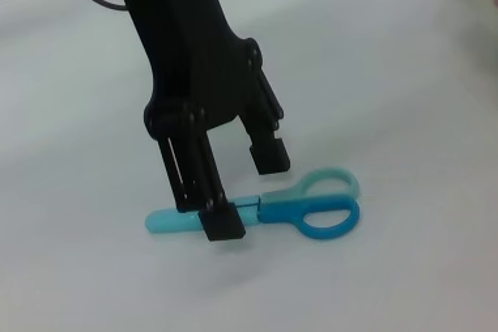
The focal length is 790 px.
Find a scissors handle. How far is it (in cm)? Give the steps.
Location: (293, 211)
Edge pixels: (262, 222), (358, 215)
Span in pixels = √((358 - 262)² + (222 - 215)²) = 96 px
Physical span ≈ 5.2 cm
Distance = focal length × physical span / span in pixels = 790 × 5.2 / 96 = 42.8 cm
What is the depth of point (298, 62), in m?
0.564
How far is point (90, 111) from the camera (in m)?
0.588
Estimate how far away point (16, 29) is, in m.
0.757
